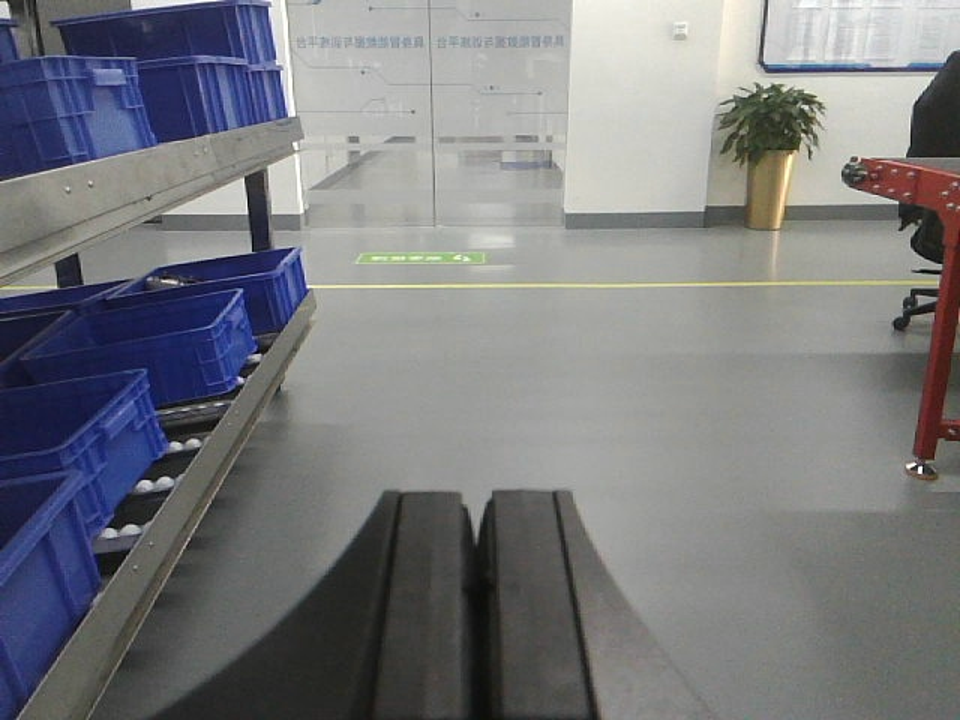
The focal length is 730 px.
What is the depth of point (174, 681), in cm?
130.6
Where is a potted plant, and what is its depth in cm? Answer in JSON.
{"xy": [771, 120], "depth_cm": 459.4}
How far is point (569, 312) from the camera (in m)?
3.243
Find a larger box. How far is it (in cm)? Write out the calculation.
Location: (195, 344)
Endpoints: (35, 378), (251, 333)
Span in the image = √((251 − 35)² + (378 − 333)²) = 221 px
Physical span ≈ 47.8 cm
Distance from the camera = focal length × physical span ÷ span in the image = 730 × 47.8 ÷ 221 = 157.9 cm
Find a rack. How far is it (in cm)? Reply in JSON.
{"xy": [62, 210], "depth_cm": 89.4}
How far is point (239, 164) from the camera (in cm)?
159.4
